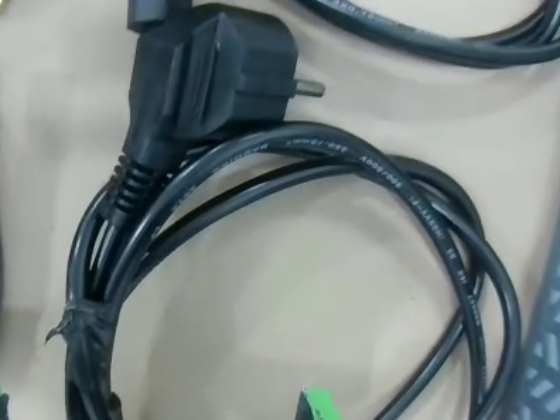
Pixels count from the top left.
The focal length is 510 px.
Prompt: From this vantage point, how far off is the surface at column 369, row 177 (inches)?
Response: Its depth is about 6.7 inches.

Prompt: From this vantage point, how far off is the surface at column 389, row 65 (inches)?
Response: Its depth is about 6.7 inches.

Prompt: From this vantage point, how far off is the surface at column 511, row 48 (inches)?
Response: Its depth is about 6.2 inches.

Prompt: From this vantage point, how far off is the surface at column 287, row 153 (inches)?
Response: Its depth is about 6.5 inches.

